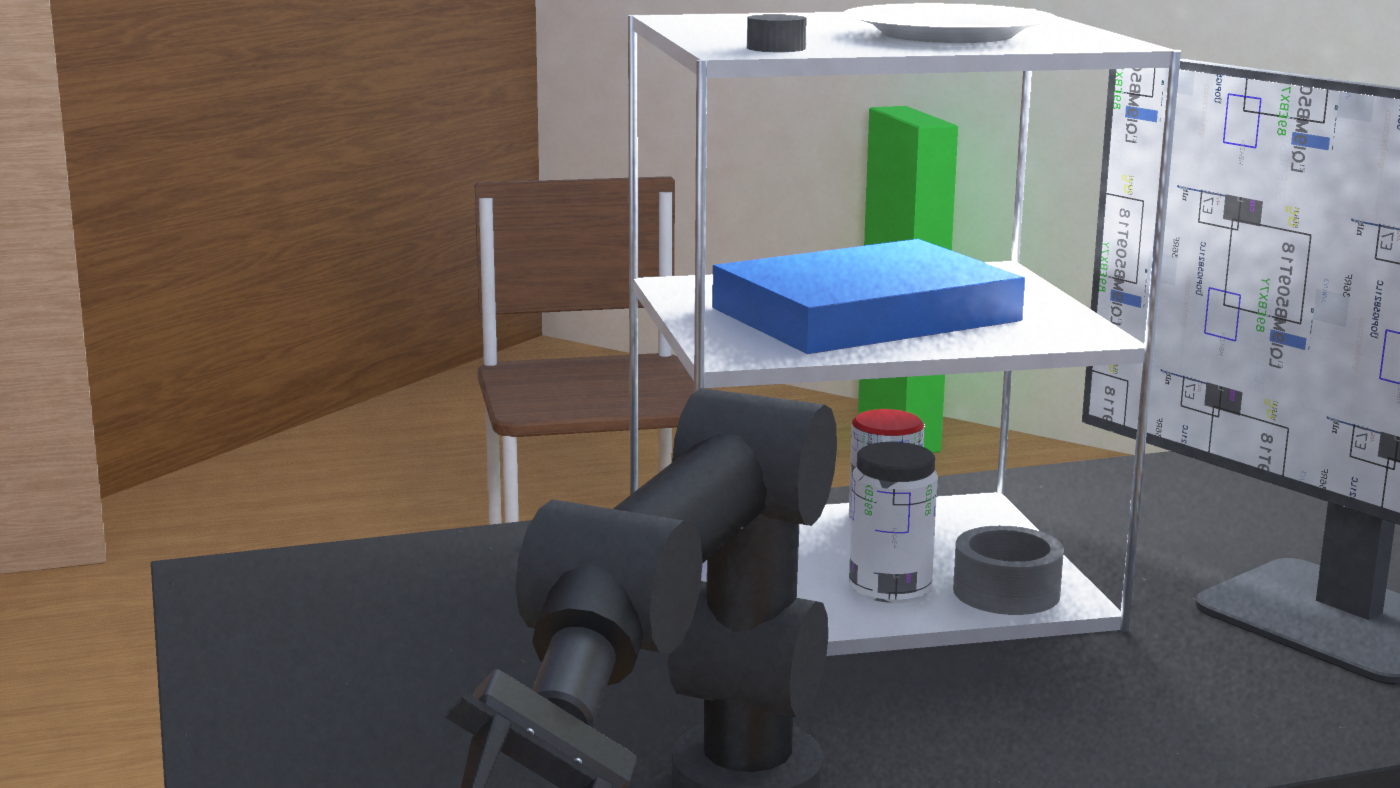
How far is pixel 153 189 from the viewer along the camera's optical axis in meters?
4.307

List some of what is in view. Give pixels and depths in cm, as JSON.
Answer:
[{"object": "cap", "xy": [776, 33], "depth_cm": 146.6}, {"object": "plate", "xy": [949, 18], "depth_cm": 164.7}]

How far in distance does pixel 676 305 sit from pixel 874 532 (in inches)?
11.12

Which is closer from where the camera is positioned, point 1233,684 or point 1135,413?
point 1233,684

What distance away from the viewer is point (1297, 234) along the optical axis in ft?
5.365

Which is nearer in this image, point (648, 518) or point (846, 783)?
point (648, 518)

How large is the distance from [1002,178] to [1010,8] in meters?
3.101

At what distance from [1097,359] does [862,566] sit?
294 millimetres

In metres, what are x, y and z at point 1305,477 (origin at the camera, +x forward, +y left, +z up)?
(1.678, -0.563, -0.078)

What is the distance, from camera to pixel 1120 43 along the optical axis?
1.545m

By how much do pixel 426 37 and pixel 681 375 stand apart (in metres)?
1.710

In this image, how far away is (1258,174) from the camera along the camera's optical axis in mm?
1655

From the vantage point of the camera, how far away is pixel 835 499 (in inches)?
77.70

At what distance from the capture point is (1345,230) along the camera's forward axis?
159.7 cm

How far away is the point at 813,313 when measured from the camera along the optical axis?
1.544 metres

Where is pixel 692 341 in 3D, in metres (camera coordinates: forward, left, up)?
(1.589, 0.007, 0.046)

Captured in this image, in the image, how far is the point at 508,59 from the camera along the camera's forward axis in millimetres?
5326

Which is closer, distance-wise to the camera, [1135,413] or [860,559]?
[860,559]
